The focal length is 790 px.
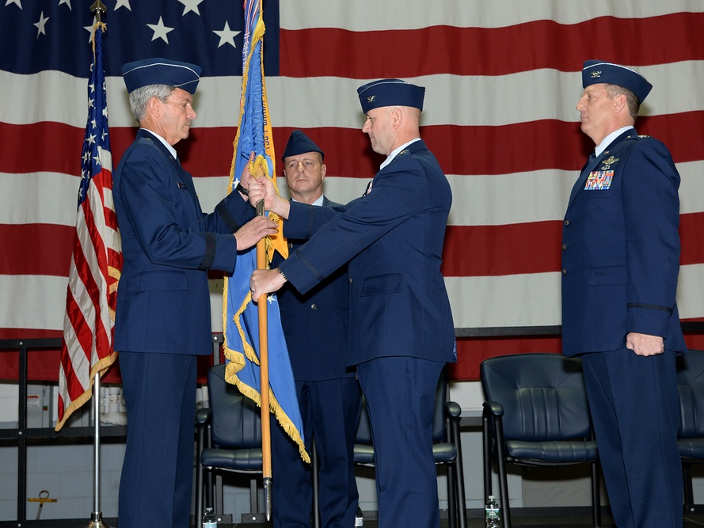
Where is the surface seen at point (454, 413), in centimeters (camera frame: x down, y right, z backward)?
(78, 53, -413)

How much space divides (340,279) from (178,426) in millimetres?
1295

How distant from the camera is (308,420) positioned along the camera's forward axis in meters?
3.81

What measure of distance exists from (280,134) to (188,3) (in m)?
1.06

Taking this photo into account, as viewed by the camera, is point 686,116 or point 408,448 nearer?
point 408,448

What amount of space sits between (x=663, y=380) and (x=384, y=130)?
4.66 ft

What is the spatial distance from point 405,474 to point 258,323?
0.96 meters

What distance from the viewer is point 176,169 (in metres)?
3.10

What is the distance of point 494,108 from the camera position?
16.9 feet

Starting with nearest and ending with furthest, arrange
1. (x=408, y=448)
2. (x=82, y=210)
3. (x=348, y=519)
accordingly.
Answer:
(x=408, y=448)
(x=348, y=519)
(x=82, y=210)

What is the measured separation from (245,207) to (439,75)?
217 centimetres

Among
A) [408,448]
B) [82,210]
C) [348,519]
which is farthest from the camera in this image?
[82,210]

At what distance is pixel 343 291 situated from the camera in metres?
3.92

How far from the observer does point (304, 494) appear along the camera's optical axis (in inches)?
145

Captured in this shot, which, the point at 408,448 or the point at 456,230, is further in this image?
the point at 456,230

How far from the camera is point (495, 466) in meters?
5.27

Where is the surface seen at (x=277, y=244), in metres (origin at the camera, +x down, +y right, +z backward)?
(-0.09, -0.32, -3.45)

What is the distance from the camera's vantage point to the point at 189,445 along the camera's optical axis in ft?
9.96

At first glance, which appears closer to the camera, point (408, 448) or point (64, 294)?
point (408, 448)

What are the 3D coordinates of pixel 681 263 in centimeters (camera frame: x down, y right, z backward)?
(-1, 207, -497)

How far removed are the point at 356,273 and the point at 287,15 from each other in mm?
2705

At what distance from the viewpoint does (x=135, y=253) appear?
298 centimetres

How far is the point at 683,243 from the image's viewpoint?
5.01m
